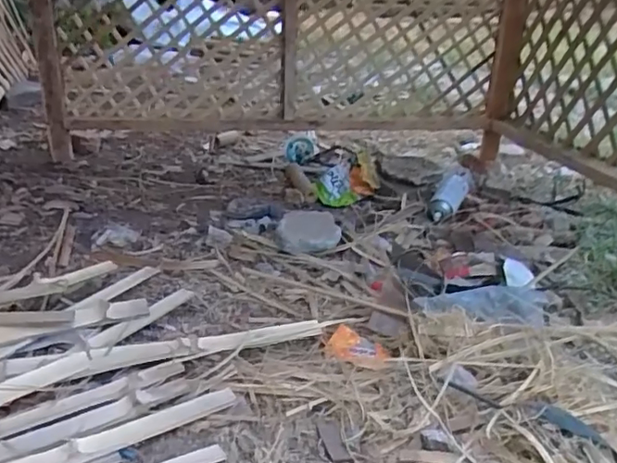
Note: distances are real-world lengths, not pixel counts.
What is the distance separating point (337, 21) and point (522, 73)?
0.530m

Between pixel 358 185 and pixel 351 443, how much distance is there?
842 millimetres

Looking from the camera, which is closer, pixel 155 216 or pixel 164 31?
pixel 155 216

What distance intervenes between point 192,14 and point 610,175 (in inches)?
44.22

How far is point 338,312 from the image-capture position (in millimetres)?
907

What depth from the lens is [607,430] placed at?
640 millimetres

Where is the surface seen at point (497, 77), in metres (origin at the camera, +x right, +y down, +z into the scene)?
(0.530, -0.434, 1.584)

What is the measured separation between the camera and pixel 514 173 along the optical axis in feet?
5.665

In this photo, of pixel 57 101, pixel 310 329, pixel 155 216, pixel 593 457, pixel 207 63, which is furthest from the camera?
pixel 207 63

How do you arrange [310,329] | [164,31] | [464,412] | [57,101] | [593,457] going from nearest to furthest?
1. [593,457]
2. [464,412]
3. [310,329]
4. [57,101]
5. [164,31]

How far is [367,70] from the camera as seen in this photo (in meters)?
1.681

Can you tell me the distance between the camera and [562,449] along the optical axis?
0.613m

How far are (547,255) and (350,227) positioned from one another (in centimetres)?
40.6

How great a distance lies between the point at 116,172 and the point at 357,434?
959mm

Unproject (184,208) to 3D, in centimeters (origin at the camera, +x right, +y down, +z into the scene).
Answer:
(-27.1, -5.0, 123.6)

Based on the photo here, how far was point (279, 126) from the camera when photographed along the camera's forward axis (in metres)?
1.597

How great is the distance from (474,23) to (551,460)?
1.264 metres

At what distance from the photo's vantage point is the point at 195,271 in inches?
39.38

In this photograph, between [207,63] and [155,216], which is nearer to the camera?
[155,216]

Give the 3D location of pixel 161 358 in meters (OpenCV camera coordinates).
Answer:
(-0.185, 0.160, 0.709)

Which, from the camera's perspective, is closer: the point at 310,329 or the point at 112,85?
the point at 310,329

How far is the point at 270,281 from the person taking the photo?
0.988 m

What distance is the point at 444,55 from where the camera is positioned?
5.271 feet
